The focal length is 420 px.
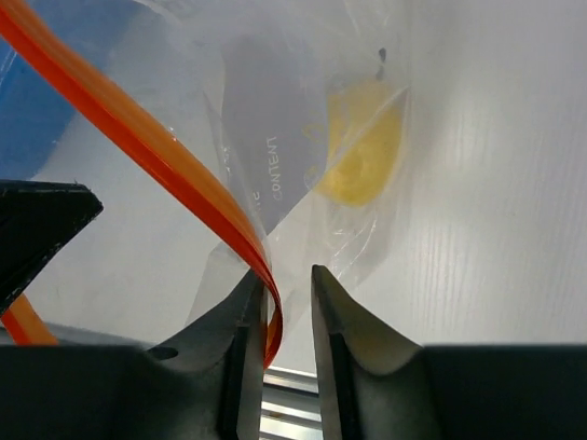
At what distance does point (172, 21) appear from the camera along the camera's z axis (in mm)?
355

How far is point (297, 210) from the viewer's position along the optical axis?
36.2 centimetres

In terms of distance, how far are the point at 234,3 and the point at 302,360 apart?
0.322 m

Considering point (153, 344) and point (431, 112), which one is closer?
point (431, 112)

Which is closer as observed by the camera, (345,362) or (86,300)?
(345,362)

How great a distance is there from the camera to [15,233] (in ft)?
0.565

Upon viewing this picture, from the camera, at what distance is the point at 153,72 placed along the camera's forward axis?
1.225 ft

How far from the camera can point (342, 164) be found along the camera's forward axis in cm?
33.8

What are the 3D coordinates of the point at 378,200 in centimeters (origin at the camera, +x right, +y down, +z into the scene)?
(6.8, -1.6, 34.2)

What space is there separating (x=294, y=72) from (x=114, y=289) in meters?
0.299

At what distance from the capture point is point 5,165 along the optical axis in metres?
0.361

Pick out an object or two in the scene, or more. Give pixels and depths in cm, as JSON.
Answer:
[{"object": "zip-top bag", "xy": [268, 108], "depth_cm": 34.8}, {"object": "yellow fruit", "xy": [363, 156], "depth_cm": 33.3}]

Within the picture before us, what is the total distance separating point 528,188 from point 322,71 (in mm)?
177

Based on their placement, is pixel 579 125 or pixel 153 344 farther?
pixel 153 344

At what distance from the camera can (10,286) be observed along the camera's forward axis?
0.171 metres

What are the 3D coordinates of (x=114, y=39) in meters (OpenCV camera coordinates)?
(-0.159, -0.161, 0.373)

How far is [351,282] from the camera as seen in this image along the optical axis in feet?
1.211

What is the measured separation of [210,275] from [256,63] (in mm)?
201
